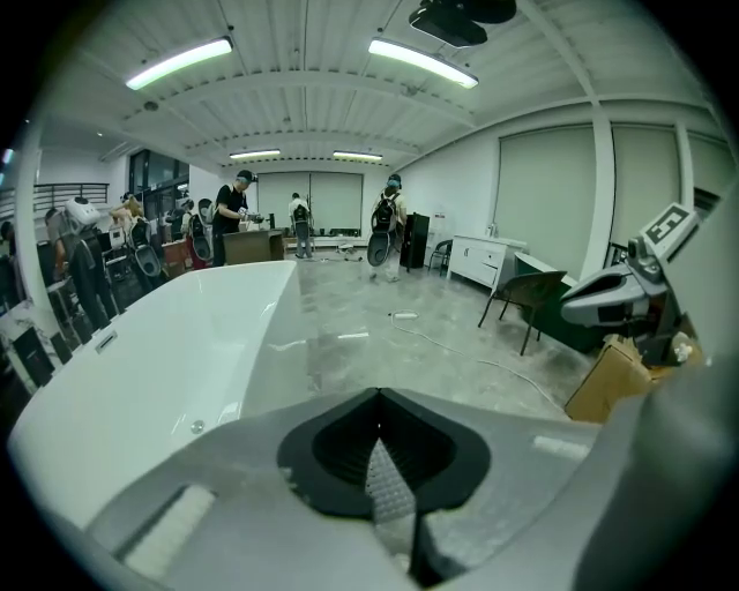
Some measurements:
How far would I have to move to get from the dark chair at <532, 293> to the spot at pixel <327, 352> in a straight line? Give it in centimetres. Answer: Approx. 146.7 cm
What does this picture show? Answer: It is a fisheye view from a gripper in a large white-walled room, with a white bathtub beside it and several people working in the background.
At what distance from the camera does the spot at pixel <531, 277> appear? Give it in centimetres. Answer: Approx. 90.9 cm
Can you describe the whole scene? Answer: A wide fisheye view shows a bright room with a ribbed white ceiling, strip lights and a shiny grey floor. A white bathtub is on the left, while a white cabinet, a dark chair and another gripper-like device are on the right. Several people, some wearing backpack-like gear, stand farther back in the room.
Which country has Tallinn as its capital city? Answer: Estonia
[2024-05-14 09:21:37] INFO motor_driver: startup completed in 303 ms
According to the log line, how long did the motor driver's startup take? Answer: 303 ms
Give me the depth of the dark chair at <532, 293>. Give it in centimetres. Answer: Approx. 96.4 cm
